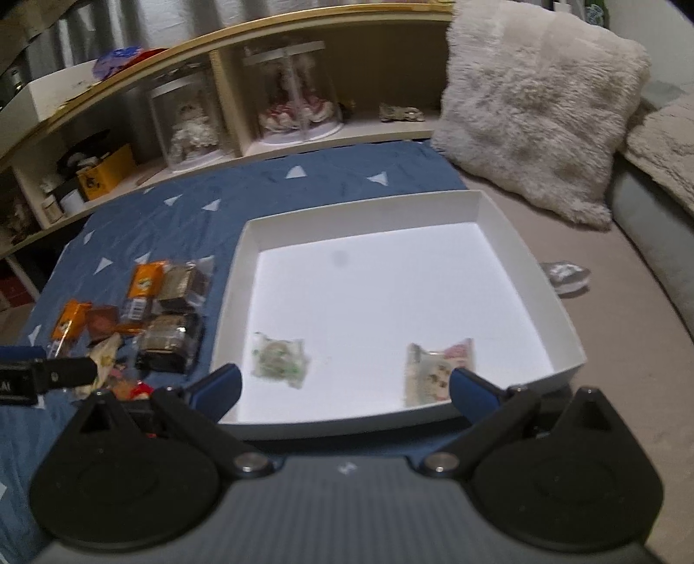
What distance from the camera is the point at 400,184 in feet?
1.596

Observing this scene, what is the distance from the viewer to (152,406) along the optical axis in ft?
0.253

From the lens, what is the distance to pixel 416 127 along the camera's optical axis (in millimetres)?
621

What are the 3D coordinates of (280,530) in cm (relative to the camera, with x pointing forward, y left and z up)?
(3.9, 1.0, -3.7)

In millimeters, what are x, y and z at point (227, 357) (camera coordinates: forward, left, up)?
(283, 112, -59)

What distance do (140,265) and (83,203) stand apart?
0.576 meters

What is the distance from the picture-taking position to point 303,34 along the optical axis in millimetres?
507

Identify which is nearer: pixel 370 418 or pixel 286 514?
pixel 286 514

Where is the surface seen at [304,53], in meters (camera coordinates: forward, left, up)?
(0.511, 0.085, 0.484)

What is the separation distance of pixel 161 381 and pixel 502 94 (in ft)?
1.989

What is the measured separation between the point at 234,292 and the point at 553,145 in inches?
19.09

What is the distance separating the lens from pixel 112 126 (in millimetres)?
726

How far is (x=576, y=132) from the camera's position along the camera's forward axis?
1.130 ft

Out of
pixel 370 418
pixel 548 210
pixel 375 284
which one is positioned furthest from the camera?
pixel 548 210

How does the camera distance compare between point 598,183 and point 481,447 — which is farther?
point 598,183

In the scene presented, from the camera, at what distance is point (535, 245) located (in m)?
0.400

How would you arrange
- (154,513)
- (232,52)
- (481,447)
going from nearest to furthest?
(154,513) → (481,447) → (232,52)

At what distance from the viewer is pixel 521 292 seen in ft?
1.052

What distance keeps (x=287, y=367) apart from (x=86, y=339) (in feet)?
1.059

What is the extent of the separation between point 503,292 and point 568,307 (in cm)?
9.7

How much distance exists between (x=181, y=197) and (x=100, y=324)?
30.3 cm

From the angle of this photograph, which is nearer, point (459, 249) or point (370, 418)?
point (370, 418)

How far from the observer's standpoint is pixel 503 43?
1.127ft
